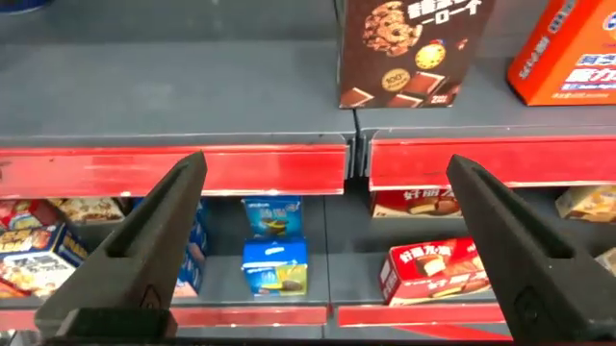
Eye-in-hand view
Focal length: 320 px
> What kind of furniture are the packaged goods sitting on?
Store-style shelves
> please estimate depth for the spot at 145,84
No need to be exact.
Approximately 26 centimetres.
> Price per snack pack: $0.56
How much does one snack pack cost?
$0.56
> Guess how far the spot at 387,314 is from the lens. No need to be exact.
It's roughly 53 centimetres from the lens.
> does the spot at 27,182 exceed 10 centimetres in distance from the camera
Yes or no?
yes
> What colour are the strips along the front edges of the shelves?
Red
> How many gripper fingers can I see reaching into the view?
Two
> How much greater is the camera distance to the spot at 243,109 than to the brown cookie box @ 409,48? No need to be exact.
Something like 4 centimetres.
